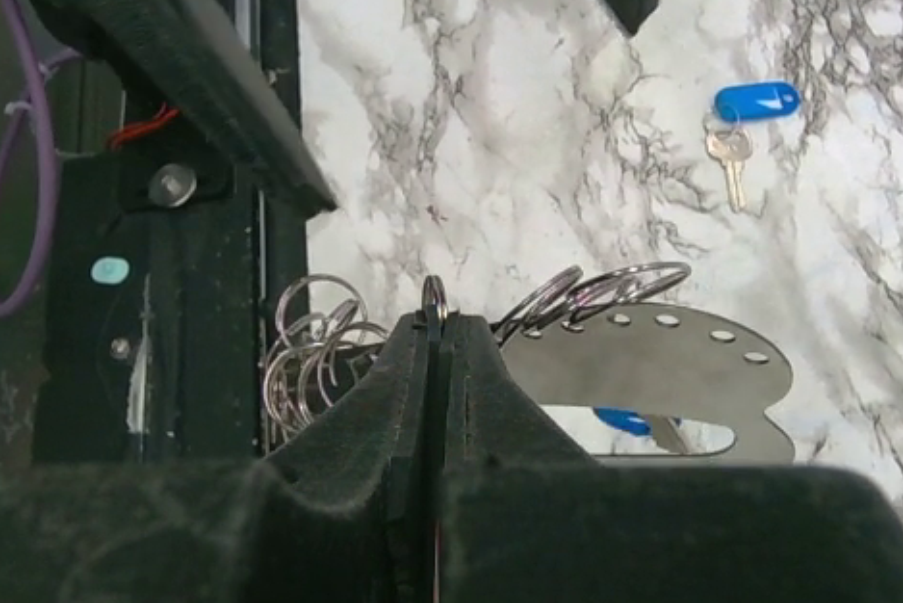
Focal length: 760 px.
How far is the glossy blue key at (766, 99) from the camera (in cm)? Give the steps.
True size: about 4.9 cm
Endpoints: (715, 107), (798, 95)
Size in pixels = sqrt((798 - 715)^2 + (107 - 95)^2) = 84 px
Depth = focal length * true size / size in pixels = 760 * 4.9 / 84 = 44.3 cm
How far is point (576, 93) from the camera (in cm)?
45.3
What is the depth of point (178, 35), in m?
0.11
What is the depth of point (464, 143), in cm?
44.8
